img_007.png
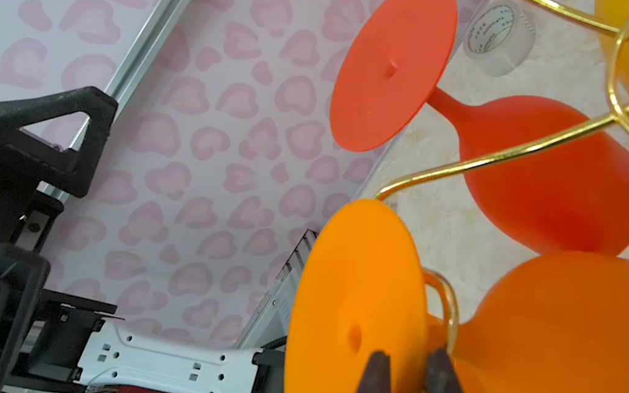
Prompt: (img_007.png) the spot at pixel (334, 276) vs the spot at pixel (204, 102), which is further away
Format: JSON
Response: {"result": "spot at pixel (204, 102)"}

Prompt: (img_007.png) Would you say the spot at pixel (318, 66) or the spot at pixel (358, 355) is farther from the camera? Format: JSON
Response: {"result": "spot at pixel (318, 66)"}

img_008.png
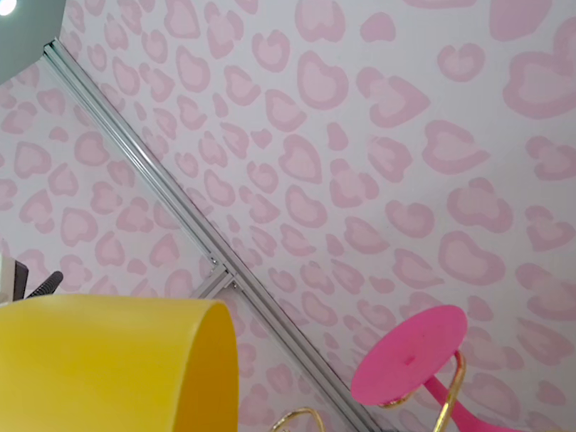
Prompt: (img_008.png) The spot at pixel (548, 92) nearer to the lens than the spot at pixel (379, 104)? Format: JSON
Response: {"result": true}

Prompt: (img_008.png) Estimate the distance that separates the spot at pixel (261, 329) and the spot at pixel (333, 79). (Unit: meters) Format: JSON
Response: {"result_m": 0.503}

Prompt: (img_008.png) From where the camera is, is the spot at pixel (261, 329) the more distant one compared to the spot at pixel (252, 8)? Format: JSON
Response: {"result": true}

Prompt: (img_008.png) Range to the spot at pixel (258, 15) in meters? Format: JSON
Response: {"result_m": 0.623}

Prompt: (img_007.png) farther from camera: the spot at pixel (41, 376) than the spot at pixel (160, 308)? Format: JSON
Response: {"result": false}

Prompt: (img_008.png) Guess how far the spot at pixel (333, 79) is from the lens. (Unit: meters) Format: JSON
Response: {"result_m": 0.617}

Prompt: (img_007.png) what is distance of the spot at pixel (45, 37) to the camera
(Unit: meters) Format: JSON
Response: {"result_m": 0.602}

